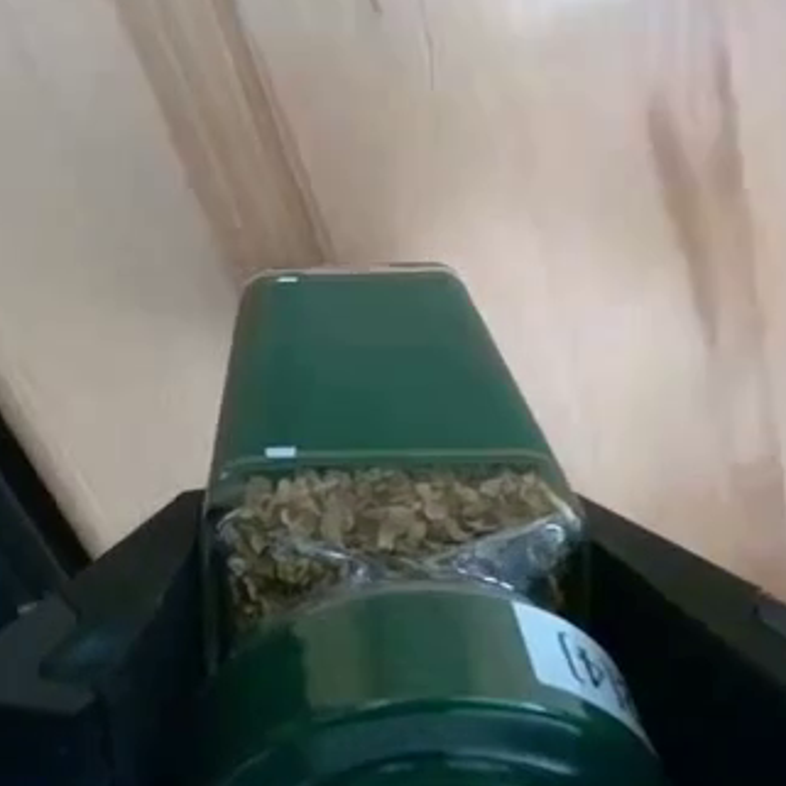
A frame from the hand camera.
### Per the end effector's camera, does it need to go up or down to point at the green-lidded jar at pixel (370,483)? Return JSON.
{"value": "up"}

